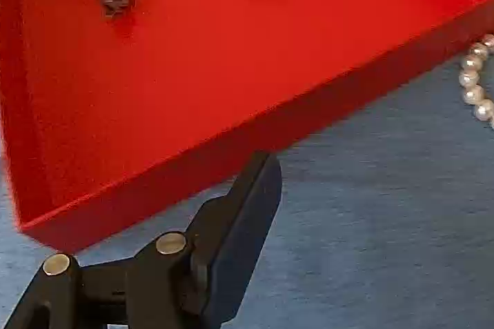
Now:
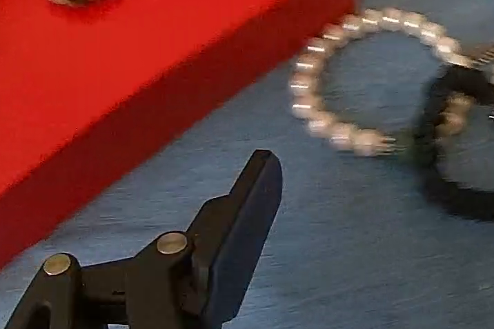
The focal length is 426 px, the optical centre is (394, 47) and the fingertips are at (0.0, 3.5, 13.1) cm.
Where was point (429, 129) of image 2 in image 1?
out of view
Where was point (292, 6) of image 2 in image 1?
[467, 16]
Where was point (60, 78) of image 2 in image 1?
[242, 43]
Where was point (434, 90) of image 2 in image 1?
out of view
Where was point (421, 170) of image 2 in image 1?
out of view
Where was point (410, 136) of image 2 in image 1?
out of view
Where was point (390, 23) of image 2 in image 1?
out of view
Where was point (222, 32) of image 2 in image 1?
[419, 31]
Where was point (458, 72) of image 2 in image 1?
out of view
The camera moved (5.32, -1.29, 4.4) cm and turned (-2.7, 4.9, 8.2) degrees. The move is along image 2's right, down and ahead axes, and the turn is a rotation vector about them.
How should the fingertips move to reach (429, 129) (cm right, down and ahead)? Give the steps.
In image 1: out of view, so can't triangulate
Depth ≈ 14.2 cm
Right of the camera = (x − centre x) × depth / focal length = (429 − 394) × 14.2 / 426 = 1.2 cm
Down from the camera = (y − centre y) × depth / focal length = (129 − 47) × 14.2 / 426 = 2.7 cm
Offset = (right, down, depth) − fingertips = (1.2, 2.7, 14.2) − (0.0, 3.5, 13.1) = (1.2, -0.8, 1.1) cm
Between the fingers? maybe
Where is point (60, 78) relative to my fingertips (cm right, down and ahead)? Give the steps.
In image 1: (242, 43)
Lens distortion: too large to triangulate
Depth ≈ 13.8 cm
Right of the camera ≈ -14.1 cm
Down from the camera ≈ 1.3 cm
Offset = (right, down, depth) − fingertips = (-14.1, 1.3, 13.8) − (0.0, 3.5, 13.1) = (-14.1, -2.2, 0.7) cm
Between the fingers? no
